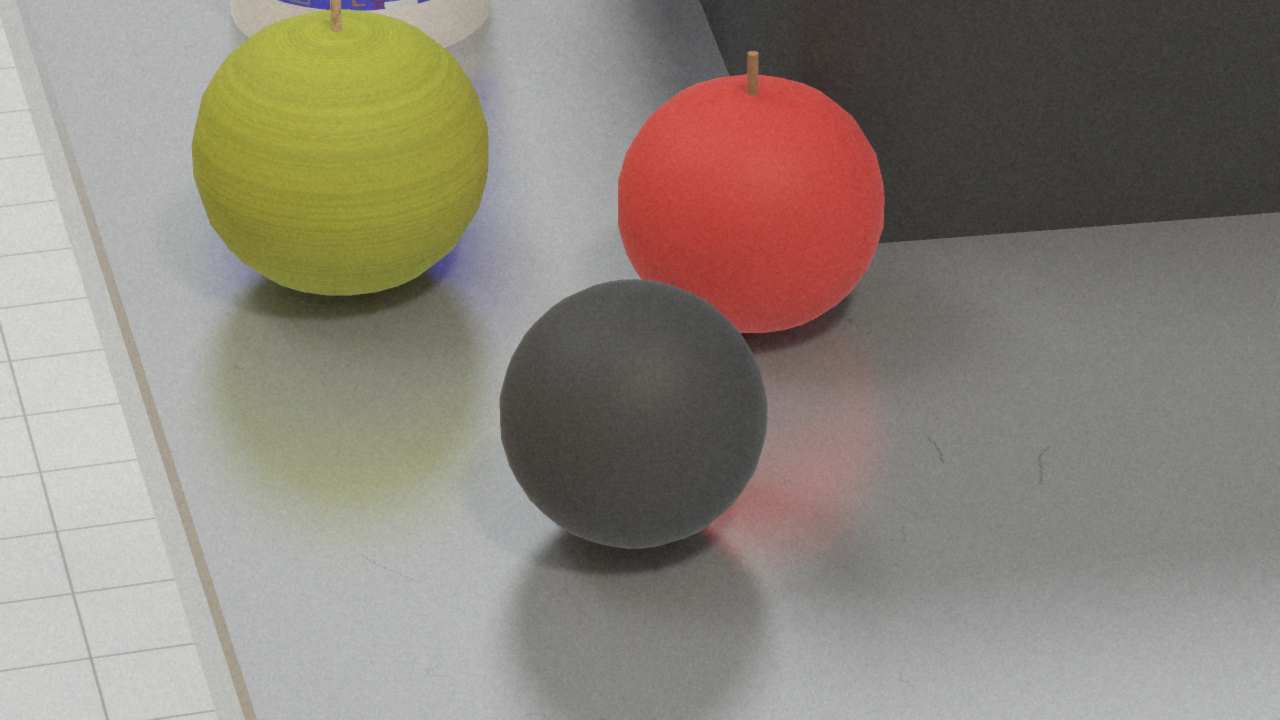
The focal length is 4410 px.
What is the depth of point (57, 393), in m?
2.295
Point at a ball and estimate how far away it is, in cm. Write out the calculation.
Position in the image: (633, 413)
Endpoints: (506, 371), (759, 455)
Apparent span = √((759 - 506)² + (455 - 371)²) = 267 px
Real span ≈ 5.6 cm
Depth = focal length × real span / apparent span = 4410 × 5.6 / 267 = 92.5 cm
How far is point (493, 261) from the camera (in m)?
1.046
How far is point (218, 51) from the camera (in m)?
1.142
